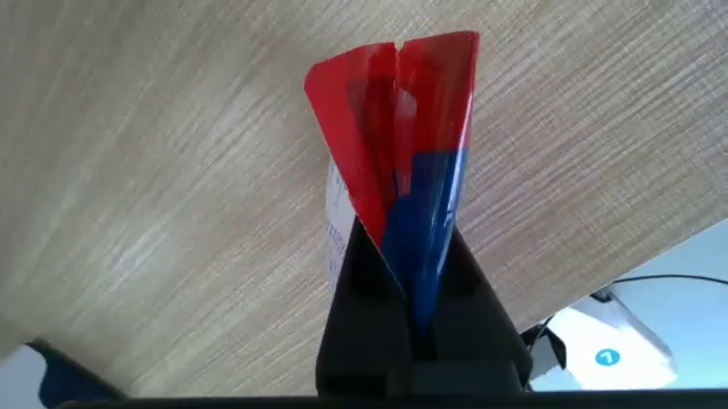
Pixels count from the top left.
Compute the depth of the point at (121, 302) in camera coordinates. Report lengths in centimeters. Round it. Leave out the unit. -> 27
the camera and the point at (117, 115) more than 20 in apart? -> no
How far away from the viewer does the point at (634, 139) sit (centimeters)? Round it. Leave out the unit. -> 18
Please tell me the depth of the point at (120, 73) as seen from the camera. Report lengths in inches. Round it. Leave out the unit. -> 8
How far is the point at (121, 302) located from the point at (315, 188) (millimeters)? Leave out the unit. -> 181
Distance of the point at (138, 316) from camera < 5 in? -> no
